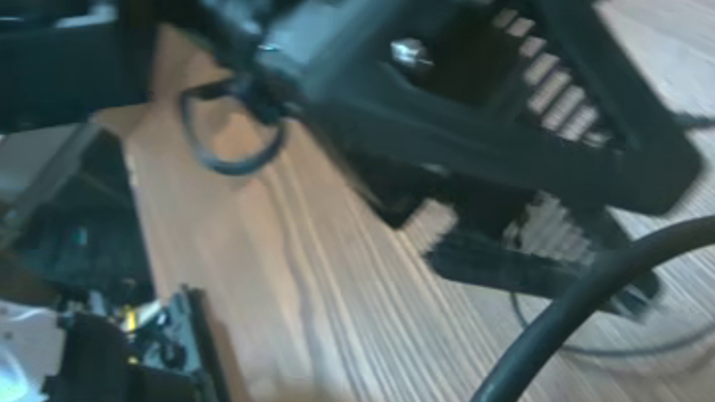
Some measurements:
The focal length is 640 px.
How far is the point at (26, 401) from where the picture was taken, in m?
0.435 m.
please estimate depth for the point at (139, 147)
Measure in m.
0.945 m.
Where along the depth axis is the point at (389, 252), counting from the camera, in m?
0.520 m.
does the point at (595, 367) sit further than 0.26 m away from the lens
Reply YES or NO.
YES.
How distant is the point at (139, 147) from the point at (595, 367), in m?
0.752 m.
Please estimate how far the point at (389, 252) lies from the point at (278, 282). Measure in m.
0.131 m.
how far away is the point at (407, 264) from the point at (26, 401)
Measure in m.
0.273 m.
